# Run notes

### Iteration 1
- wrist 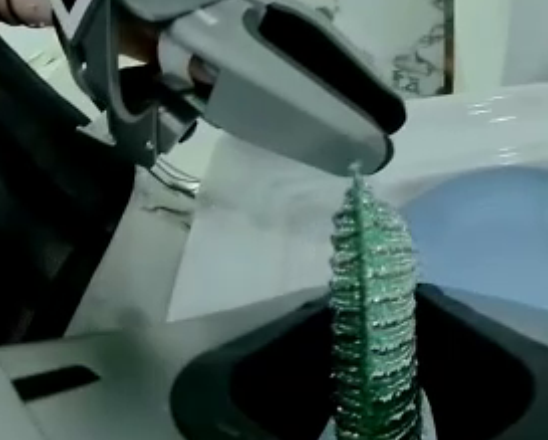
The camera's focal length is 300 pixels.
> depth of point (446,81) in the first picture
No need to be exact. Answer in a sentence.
The distance between the camera and point (446,81) in the first picture comes out to 526 millimeters.
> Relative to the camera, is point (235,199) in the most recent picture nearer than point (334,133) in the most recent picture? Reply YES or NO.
NO.

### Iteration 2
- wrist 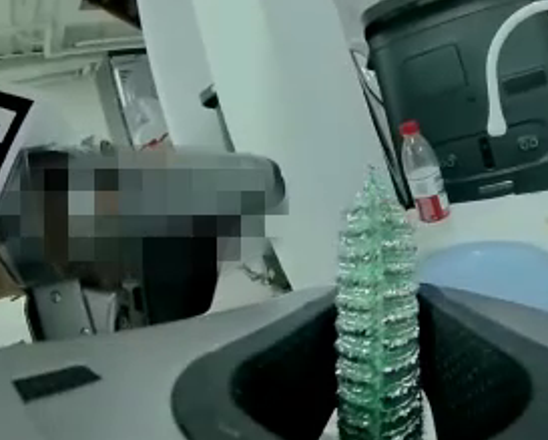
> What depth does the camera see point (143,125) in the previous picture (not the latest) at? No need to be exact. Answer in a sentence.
In camera coordinates, point (143,125) in the previous picture (not the latest) has a depth of 150 millimeters.
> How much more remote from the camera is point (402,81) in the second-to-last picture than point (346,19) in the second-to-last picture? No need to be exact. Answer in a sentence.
The front-to-back separation from point (346,19) in the second-to-last picture back to point (402,81) in the second-to-last picture is 95 millimeters.
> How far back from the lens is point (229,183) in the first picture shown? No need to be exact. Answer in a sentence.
Looking through the camera, point (229,183) in the first picture shown is about 257 millimeters away.
